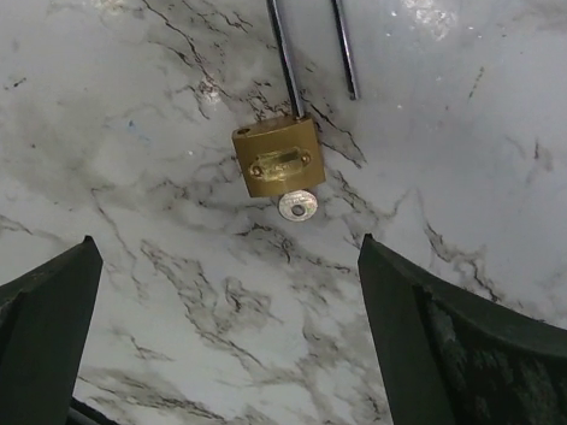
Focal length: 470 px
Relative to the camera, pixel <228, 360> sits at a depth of 24.4cm.
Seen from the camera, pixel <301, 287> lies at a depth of 21.8cm.
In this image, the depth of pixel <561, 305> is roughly 22.2cm.
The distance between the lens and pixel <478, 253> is 20.8cm.
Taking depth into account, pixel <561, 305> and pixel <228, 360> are 15.8cm apart.
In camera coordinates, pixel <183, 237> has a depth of 20.5cm.
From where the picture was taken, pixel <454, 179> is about 19.0cm away.
